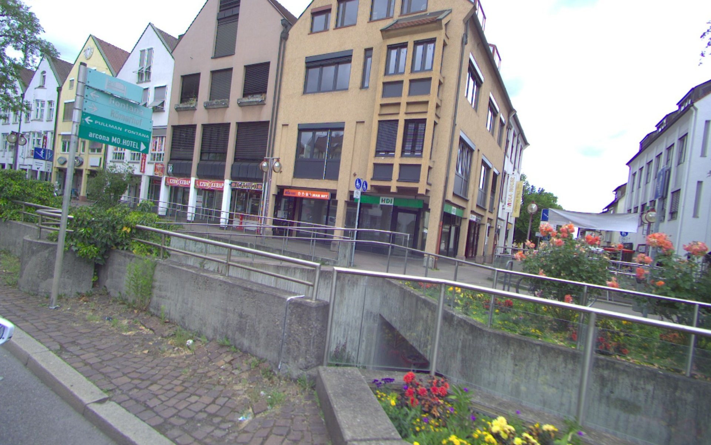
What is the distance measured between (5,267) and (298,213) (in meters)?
17.2

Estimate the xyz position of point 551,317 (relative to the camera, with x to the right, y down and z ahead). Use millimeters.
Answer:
(3808, 1592, 7137)

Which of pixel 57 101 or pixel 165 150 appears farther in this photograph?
pixel 57 101

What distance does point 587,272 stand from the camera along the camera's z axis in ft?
19.6

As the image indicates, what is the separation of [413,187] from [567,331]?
32.3 feet

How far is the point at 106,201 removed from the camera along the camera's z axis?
2451 centimetres

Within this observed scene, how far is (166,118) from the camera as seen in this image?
30.1 m

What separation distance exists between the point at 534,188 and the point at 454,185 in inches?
1941

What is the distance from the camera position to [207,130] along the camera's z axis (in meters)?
24.3

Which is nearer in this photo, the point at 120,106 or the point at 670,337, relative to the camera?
the point at 120,106

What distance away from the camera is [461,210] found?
1899 centimetres

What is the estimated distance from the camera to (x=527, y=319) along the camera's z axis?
636 centimetres

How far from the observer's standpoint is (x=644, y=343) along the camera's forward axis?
555 centimetres

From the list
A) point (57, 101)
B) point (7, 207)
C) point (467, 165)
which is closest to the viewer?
point (7, 207)

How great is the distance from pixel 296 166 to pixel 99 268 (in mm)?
15218

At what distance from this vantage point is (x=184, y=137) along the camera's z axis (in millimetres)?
25106

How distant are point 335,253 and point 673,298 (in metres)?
13.5

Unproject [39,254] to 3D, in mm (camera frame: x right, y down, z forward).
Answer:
(-4098, 268, 4721)

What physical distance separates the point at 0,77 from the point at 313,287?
24.2m

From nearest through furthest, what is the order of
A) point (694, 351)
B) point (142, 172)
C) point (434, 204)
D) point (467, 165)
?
1. point (694, 351)
2. point (434, 204)
3. point (467, 165)
4. point (142, 172)

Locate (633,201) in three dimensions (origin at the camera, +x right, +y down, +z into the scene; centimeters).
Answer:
(2467, -268, 3259)

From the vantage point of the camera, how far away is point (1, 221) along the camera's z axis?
275 inches

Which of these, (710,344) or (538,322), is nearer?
(710,344)
